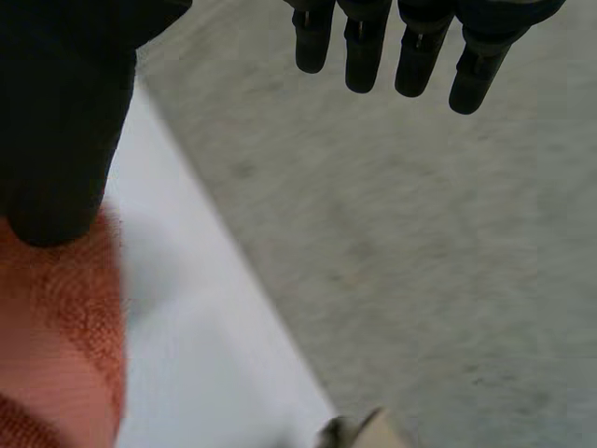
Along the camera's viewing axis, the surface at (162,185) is 43.5 cm out.
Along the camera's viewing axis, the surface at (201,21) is 53.2 cm out.
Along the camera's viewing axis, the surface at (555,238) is 47.9 cm out.
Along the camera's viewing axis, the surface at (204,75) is 53.8 cm out.
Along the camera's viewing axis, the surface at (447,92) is 47.8 cm out.
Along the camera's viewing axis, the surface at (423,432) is 54.1 cm out.
